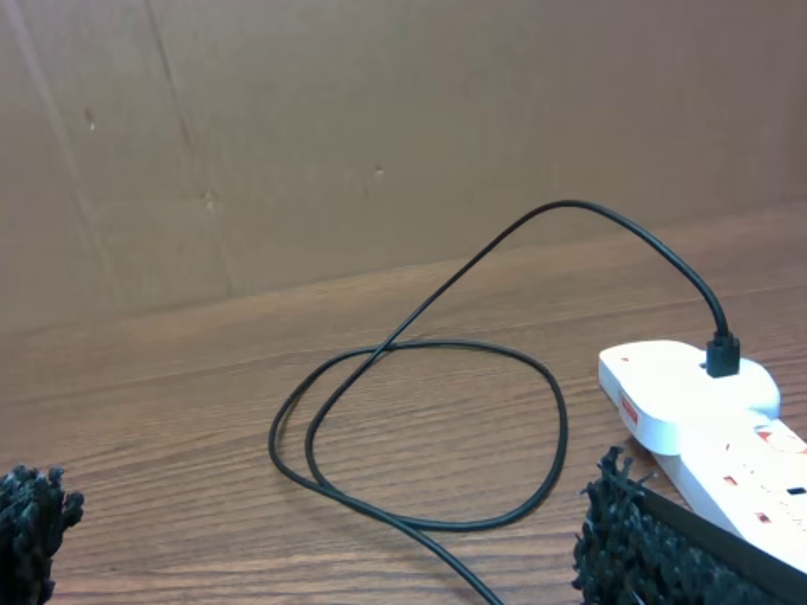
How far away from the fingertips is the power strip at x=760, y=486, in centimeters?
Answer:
26.6
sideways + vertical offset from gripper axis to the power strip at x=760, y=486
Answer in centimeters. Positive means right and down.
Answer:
20.4, 11.5
